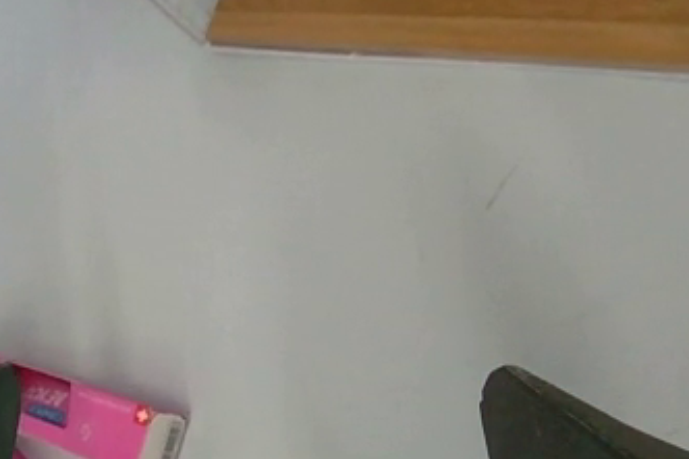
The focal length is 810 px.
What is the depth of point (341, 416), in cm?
38.9
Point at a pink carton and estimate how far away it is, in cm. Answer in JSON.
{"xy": [86, 420], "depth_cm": 43.5}
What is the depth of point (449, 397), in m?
0.36
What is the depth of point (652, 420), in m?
0.32
